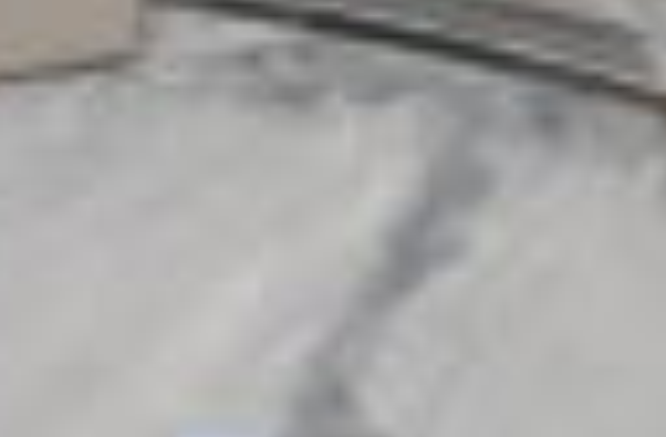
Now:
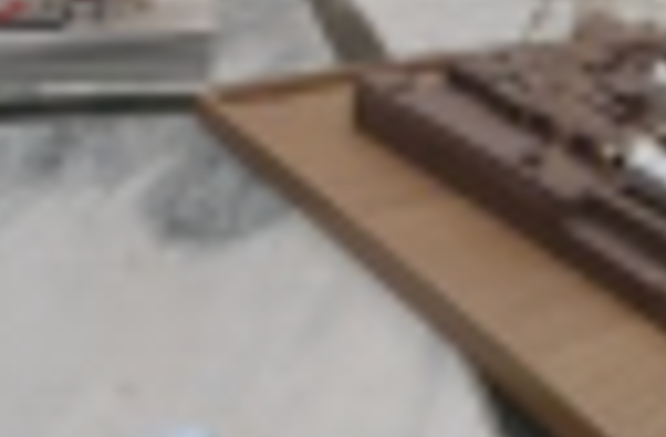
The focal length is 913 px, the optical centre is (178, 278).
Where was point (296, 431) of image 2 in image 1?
out of view
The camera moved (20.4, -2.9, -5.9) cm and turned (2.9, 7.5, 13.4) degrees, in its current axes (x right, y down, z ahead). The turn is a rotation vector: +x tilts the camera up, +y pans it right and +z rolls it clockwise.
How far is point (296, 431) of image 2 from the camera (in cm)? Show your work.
Same point in image 1: out of view, so can't triangulate
Depth by eye ~ 35.4 cm
